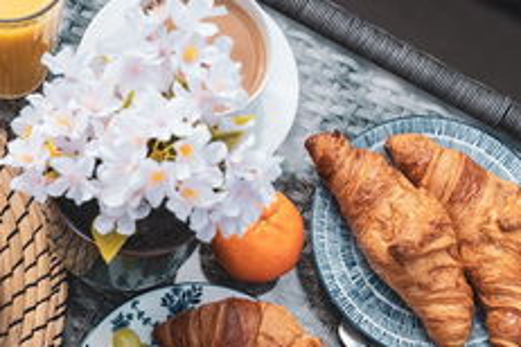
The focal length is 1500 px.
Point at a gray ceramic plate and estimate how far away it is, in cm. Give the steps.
Pixel: (371, 287)
Edges: (352, 325), (488, 136)
Apparent span = sqrt((488 - 352)^2 + (325 - 136)^2) = 233 px
Real span: about 13.9 cm
Depth = focal length * real span / apparent span = 1500 * 13.9 / 233 = 89.5 cm
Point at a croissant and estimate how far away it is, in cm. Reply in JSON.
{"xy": [488, 237], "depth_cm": 89.0}
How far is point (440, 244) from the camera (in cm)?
87.9
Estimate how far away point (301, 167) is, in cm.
91.9
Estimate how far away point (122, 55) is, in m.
0.713
